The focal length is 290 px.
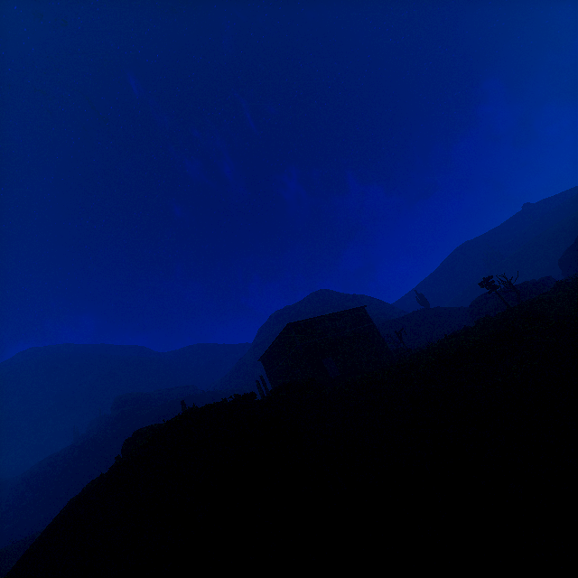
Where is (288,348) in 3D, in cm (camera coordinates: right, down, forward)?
(-4, 554, 2706)

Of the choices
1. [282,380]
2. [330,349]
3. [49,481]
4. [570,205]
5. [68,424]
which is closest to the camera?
[330,349]

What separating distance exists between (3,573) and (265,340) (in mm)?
52977

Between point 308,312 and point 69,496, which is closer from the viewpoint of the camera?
point 69,496

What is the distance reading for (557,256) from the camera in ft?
185

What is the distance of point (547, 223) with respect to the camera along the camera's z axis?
76.0 meters

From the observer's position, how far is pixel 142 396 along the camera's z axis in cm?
5681

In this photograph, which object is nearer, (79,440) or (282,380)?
(282,380)

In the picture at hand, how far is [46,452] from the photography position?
62.7 meters

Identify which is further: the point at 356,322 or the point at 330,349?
the point at 356,322

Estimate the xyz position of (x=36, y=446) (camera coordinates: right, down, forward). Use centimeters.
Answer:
(-5623, 3510, 6438)

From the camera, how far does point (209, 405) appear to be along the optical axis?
1282cm

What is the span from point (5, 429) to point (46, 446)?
15.7 m

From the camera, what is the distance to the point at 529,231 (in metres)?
79.6

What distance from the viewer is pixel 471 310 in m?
39.9

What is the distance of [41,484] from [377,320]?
6087 cm

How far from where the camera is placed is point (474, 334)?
18.1m

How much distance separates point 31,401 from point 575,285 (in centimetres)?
11372

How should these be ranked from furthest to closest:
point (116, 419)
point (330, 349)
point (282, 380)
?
point (116, 419) > point (282, 380) > point (330, 349)

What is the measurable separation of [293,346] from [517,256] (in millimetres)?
65155

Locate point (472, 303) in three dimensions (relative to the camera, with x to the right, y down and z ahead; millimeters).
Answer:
(26193, 2124, 41188)

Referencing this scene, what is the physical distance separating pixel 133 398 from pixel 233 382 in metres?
22.6

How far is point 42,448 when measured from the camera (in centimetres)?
6353
